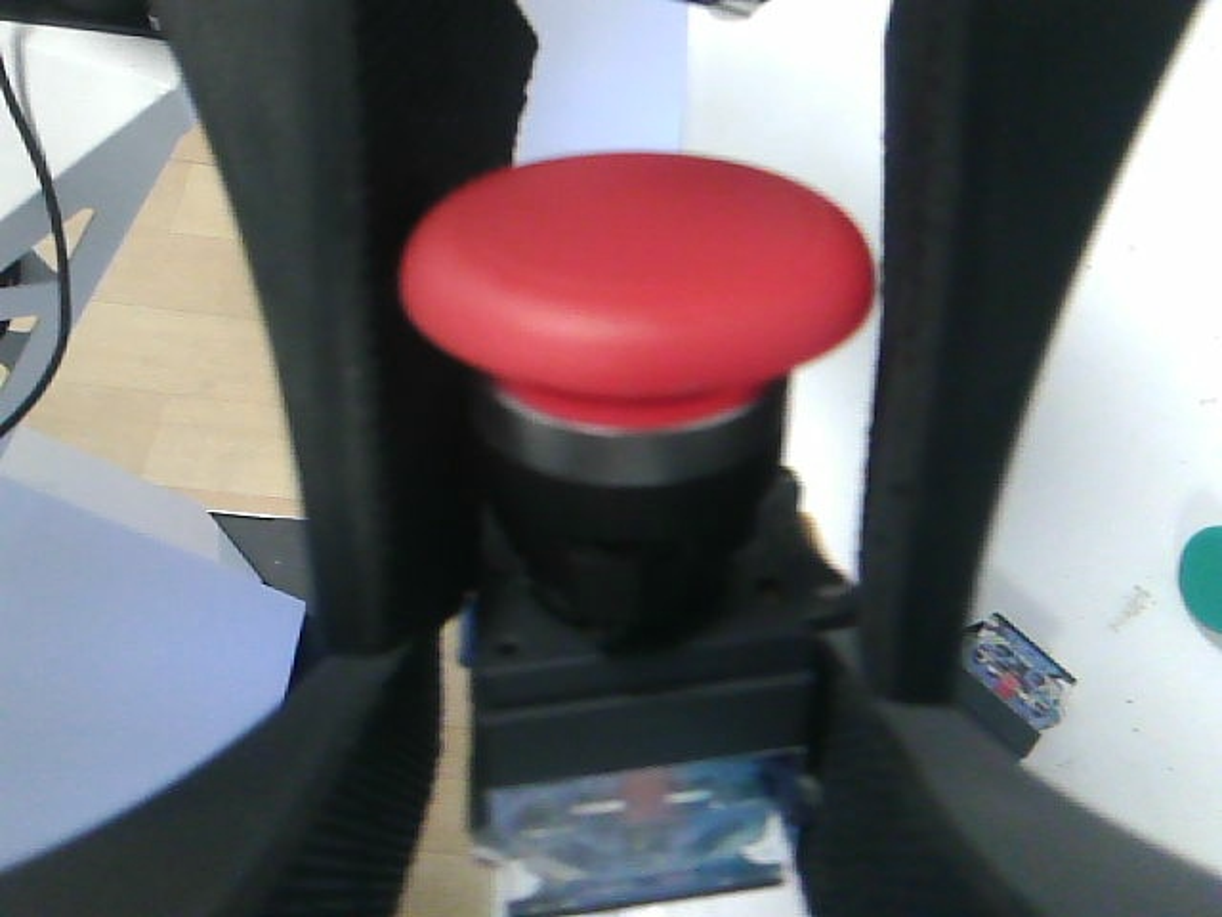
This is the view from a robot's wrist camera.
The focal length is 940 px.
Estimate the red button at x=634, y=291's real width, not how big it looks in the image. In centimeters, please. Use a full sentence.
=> The red button at x=634, y=291 is approximately 3.6 cm in width.
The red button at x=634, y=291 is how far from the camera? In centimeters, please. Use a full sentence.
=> Seen from the camera, the red button at x=634, y=291 lies at a depth of 6.6 cm.
